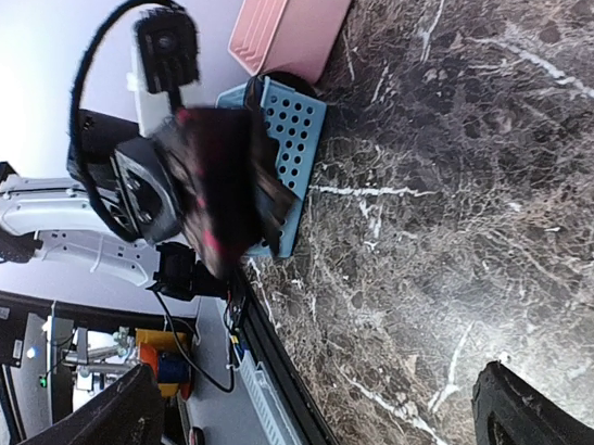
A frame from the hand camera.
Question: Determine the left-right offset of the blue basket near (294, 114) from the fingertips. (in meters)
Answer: Left by 0.026m

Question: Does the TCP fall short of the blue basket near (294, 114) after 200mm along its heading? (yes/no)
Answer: Yes

